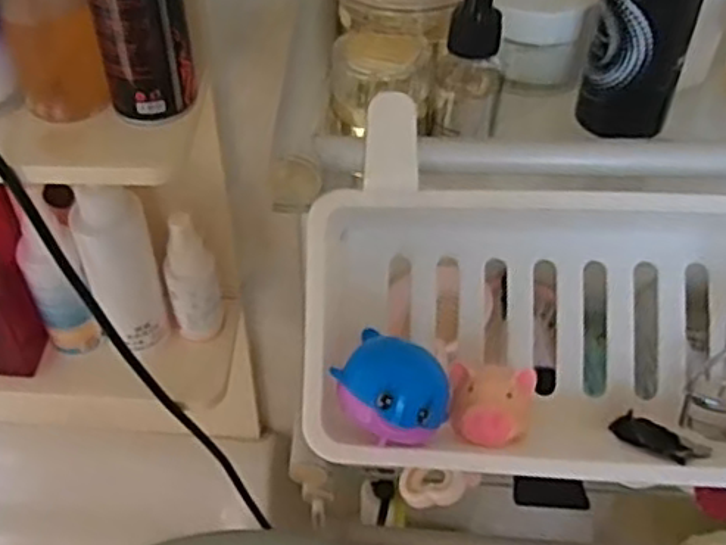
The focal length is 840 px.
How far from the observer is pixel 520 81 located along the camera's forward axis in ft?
1.354

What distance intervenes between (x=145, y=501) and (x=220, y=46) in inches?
20.51

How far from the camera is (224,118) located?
481 millimetres

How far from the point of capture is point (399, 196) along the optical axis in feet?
1.077

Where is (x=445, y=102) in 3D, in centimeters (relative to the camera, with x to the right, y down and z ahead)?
(3.4, -7.2, 35.6)

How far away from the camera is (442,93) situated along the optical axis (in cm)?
35.5

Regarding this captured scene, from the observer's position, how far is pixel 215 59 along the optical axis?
45.5 cm

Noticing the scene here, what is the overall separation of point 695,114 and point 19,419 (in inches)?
25.09

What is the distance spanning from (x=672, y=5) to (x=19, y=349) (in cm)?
42.2

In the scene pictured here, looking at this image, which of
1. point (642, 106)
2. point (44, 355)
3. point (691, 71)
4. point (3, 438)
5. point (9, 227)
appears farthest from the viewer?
point (3, 438)

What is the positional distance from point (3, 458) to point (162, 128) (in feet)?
1.658

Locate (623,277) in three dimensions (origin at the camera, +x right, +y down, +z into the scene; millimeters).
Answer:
(112, 2, 386)

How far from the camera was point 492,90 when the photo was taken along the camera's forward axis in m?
0.355

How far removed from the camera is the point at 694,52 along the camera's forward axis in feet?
1.346

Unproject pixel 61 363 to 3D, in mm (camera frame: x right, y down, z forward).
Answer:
(-208, 63, 559)

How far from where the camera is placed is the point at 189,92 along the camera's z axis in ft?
1.367

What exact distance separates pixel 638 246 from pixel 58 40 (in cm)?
28.7

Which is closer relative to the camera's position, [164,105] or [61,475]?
[164,105]

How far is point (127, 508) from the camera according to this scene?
2.667 feet

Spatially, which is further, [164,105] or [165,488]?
[165,488]

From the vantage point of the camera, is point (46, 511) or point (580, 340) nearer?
point (580, 340)

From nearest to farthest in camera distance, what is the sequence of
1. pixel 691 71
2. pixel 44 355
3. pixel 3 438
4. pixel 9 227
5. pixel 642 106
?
pixel 642 106 < pixel 691 71 < pixel 9 227 < pixel 44 355 < pixel 3 438

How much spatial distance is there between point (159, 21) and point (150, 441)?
1.716ft
